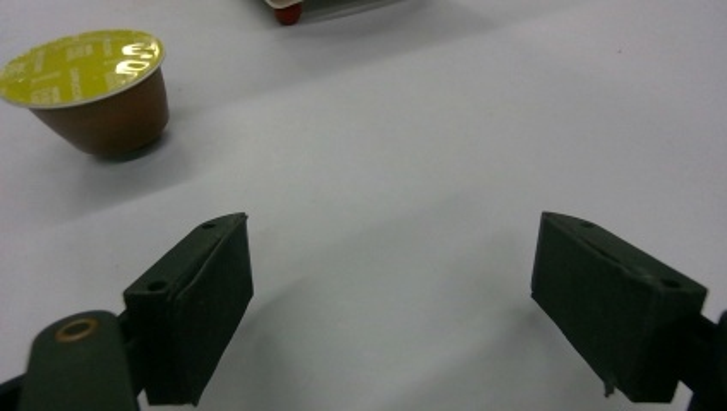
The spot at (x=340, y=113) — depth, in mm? 168 millimeters.
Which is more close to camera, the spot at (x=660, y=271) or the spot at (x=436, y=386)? The spot at (x=660, y=271).
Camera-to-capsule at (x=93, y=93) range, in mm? 117 millimeters.
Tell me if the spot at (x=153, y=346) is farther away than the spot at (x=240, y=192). No.
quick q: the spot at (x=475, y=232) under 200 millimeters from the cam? Yes.
